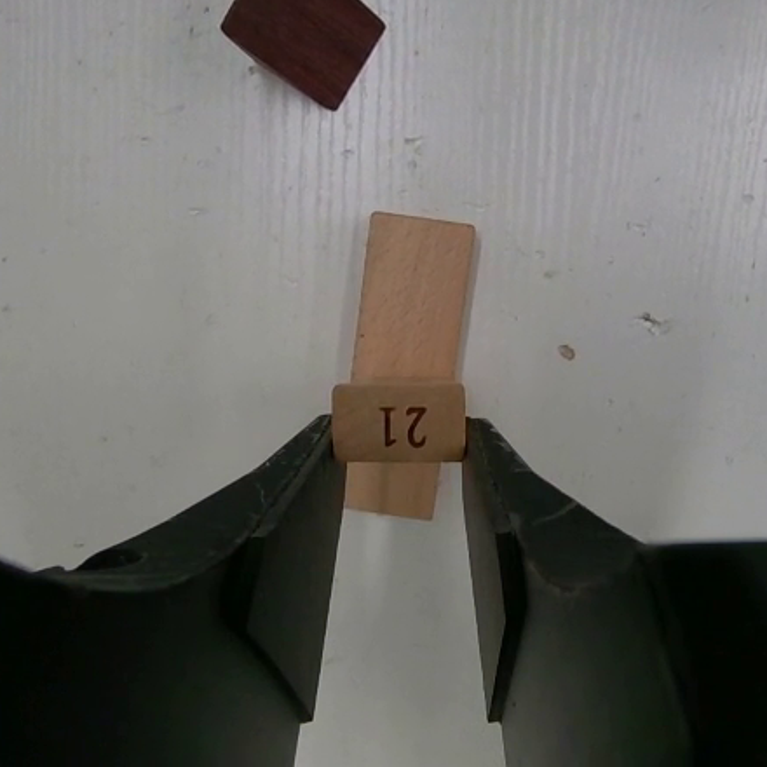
> The reddish-brown cube at pixel column 298, row 21, left or right of the fingertips, and how much? Answer in a sentence.
To be in line with the reddish-brown cube at pixel column 298, row 21, the fingertips should slide 2.8 cm left.
> The reddish-brown cube at pixel column 298, row 21 — how far ahead of the fingertips along the approach axis? Answer in a sentence.
Measured along the approach axis, the fingertips are short of the reddish-brown cube at pixel column 298, row 21 by 10.2 cm.
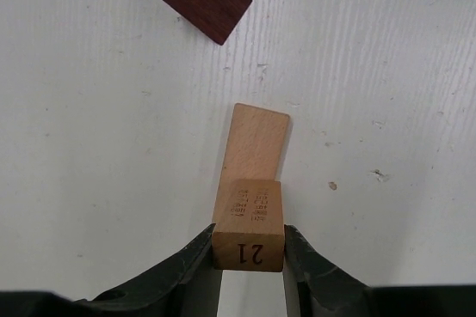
> The dark reddish-brown cube at pixel column 214, row 8, left or right of the fingertips, and how much? Answer in a sentence.
To be in line with the dark reddish-brown cube at pixel column 214, row 8, the fingertips should slide 1.9 cm left.
> The dark reddish-brown cube at pixel column 214, row 8 — how far ahead of the fingertips along the approach axis? Answer in a sentence.
Measured along the approach axis, the fingertips are short of the dark reddish-brown cube at pixel column 214, row 8 by 9.9 cm.
